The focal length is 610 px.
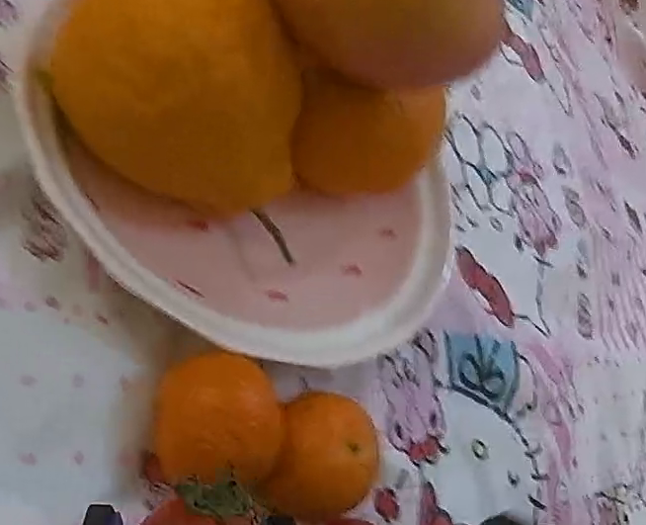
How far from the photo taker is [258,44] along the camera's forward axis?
17.6 cm

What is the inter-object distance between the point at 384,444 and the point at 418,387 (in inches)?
1.51

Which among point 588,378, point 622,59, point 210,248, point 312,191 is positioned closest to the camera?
point 210,248

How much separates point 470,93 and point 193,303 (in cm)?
26.9

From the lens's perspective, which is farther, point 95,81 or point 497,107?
point 497,107

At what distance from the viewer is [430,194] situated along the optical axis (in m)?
0.29

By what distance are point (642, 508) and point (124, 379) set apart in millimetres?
331

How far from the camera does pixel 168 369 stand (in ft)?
0.64

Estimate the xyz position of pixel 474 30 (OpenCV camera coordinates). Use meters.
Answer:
(0.047, -0.069, 0.168)

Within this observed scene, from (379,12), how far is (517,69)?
300 millimetres

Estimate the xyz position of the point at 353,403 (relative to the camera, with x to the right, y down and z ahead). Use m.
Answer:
(0.011, 0.049, 0.209)

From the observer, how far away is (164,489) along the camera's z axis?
17.9cm

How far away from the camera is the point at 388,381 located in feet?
0.85

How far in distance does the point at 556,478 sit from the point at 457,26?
0.24m

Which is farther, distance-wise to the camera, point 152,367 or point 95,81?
point 152,367

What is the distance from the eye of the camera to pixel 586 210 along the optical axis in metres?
0.40

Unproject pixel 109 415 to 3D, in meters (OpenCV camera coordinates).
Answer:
(-0.066, 0.047, 0.176)

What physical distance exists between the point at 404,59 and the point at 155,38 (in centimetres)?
7.2

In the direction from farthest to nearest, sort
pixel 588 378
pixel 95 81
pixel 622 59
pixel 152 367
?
pixel 622 59 → pixel 588 378 → pixel 152 367 → pixel 95 81

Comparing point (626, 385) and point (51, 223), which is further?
point (626, 385)

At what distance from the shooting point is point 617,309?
0.39 metres

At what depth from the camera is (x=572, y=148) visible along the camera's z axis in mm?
430

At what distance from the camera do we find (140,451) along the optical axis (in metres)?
0.18
